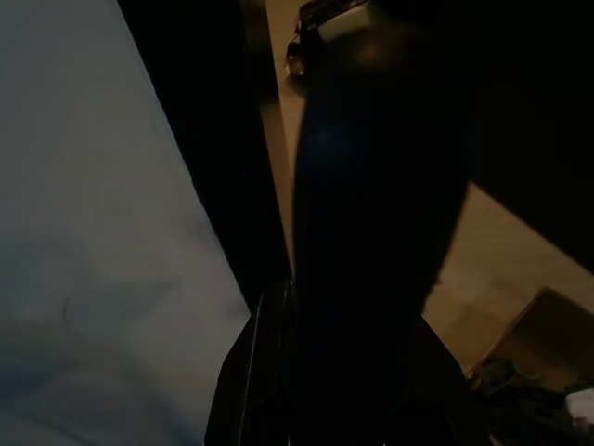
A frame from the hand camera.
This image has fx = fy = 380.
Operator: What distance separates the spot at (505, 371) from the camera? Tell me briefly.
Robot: Roughly 0.741 m from the viewpoint.
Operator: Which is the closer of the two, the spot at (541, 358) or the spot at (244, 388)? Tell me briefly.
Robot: Looks like the spot at (244, 388).
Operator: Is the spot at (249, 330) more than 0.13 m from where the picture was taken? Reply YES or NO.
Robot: NO
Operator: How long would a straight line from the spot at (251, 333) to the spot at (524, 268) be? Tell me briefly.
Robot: Close to 0.951 m.
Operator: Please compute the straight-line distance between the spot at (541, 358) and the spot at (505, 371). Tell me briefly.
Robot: ~0.085 m
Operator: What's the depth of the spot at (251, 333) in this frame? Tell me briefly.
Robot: 0.080 m, roughly.
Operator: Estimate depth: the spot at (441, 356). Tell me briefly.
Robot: 0.078 m from the camera.
